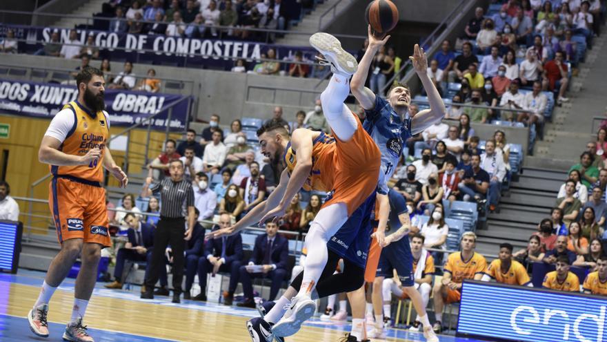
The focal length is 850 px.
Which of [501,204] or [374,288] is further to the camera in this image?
[501,204]

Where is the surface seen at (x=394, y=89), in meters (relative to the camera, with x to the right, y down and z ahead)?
(0.76, -0.68, 7.09)

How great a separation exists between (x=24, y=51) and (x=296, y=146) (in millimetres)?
19558

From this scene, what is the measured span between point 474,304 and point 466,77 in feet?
27.0

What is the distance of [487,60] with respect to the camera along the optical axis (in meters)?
19.0

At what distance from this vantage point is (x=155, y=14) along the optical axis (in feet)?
79.0

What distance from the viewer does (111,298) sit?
11.7 meters

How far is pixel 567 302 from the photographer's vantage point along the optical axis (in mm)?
10867

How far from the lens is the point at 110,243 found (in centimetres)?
700

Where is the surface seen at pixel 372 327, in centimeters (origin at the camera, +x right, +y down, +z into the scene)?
(85, 193, 1053)

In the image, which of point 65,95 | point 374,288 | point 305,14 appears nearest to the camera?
point 374,288

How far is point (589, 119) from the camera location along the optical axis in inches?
732

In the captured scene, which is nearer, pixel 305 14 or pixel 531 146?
pixel 531 146

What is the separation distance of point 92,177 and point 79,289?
2.96ft

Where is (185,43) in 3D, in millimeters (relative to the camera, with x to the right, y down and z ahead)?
(-3098, -3342, 22266)

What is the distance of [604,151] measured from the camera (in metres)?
15.6

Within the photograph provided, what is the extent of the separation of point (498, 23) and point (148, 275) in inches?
464

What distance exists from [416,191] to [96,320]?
300 inches

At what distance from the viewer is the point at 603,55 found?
2044 centimetres

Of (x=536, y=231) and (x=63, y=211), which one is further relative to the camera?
(x=536, y=231)

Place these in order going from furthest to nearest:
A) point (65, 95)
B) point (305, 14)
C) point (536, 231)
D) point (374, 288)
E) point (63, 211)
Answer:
point (305, 14)
point (65, 95)
point (536, 231)
point (374, 288)
point (63, 211)

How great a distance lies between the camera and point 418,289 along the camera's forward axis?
42.0 ft

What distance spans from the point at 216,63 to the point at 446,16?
6350 millimetres
